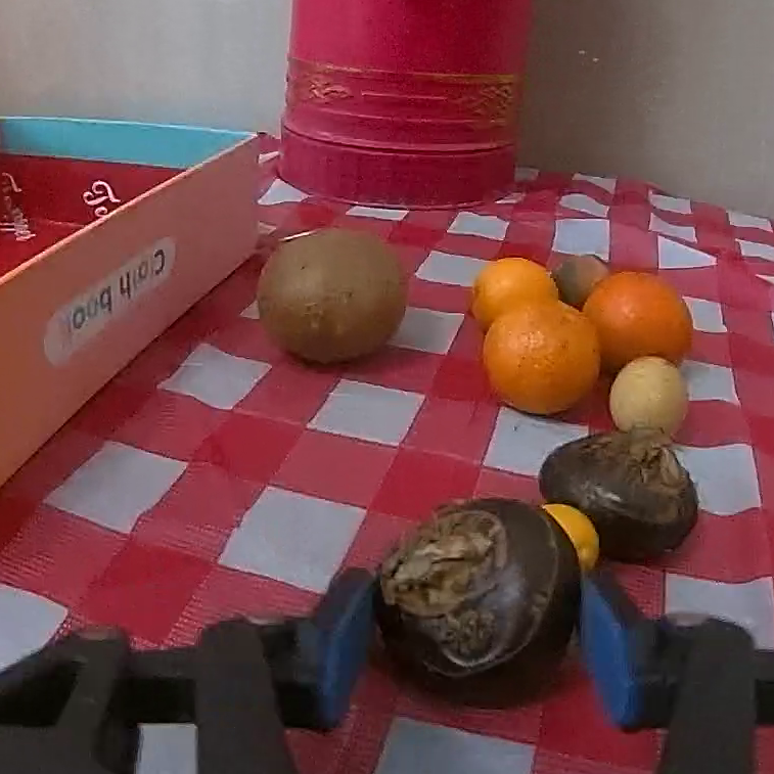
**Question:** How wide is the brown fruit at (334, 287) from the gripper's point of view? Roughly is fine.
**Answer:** 0.05m

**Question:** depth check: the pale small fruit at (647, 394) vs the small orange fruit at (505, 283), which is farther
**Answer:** the small orange fruit

